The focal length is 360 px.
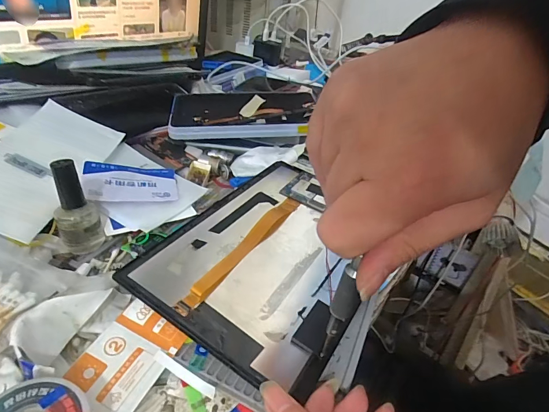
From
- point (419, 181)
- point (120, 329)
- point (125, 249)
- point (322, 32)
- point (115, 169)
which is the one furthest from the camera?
point (322, 32)

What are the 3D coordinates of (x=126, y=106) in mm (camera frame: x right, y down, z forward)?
(-199, -135, 472)

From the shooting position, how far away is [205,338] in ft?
0.755

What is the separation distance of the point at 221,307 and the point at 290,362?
5.9 cm

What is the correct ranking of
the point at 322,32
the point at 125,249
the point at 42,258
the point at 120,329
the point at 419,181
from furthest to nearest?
1. the point at 322,32
2. the point at 125,249
3. the point at 42,258
4. the point at 120,329
5. the point at 419,181

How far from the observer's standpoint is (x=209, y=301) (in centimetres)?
25.2

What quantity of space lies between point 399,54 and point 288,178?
9.65 inches

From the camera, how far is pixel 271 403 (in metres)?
0.200

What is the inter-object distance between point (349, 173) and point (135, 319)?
180 millimetres

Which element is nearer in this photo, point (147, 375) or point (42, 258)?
point (147, 375)

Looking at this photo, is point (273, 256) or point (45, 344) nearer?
point (45, 344)

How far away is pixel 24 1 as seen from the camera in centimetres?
40.1

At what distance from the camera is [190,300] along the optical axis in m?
0.249

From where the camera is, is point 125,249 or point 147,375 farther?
point 125,249

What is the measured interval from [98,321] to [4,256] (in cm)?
7.5

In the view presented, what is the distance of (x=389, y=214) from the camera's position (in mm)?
139

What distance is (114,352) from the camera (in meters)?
0.222

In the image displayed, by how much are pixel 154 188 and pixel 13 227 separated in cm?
12.0

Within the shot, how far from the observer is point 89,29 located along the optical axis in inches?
18.82

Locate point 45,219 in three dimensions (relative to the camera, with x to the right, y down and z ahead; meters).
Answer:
(-0.179, 0.010, 0.270)

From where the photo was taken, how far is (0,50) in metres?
0.399

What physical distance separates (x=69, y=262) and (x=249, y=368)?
168 millimetres

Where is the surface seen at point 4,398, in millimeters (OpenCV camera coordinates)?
(-134, 96, 171)
